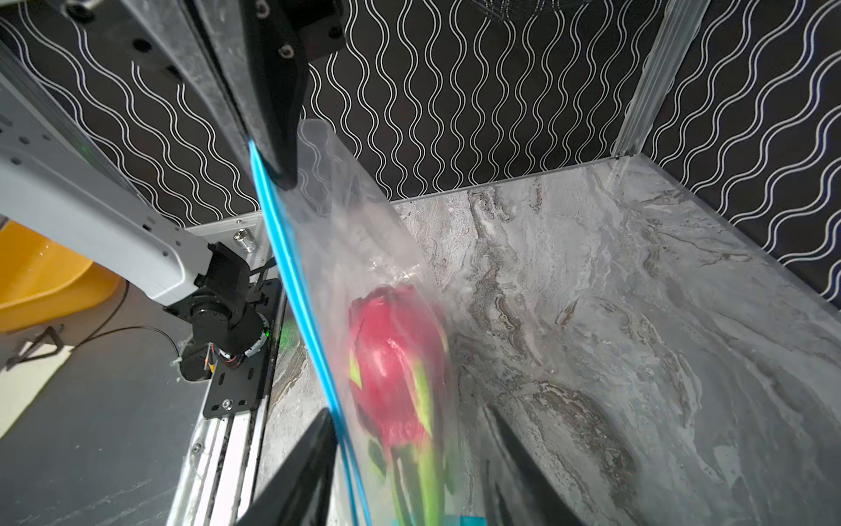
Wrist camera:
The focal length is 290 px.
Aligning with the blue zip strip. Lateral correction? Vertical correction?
Left 3.1 cm, up 3.4 cm
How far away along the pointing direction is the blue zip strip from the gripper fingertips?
0.7 cm
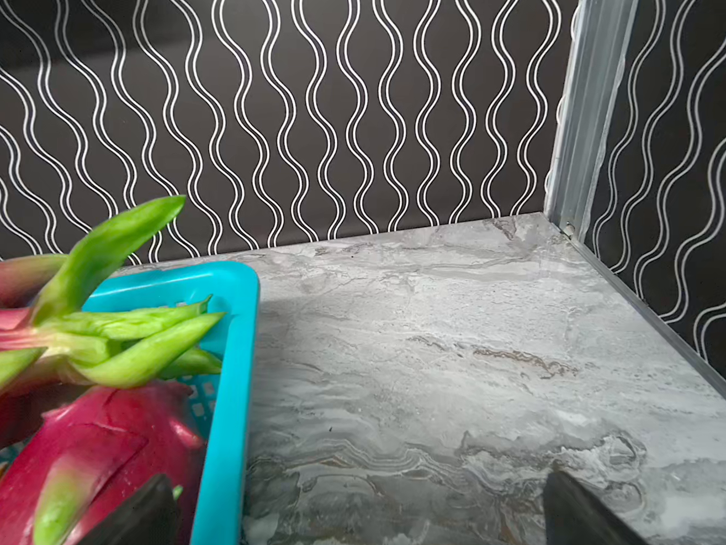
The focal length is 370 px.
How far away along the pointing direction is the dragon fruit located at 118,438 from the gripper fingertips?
5.8 cm
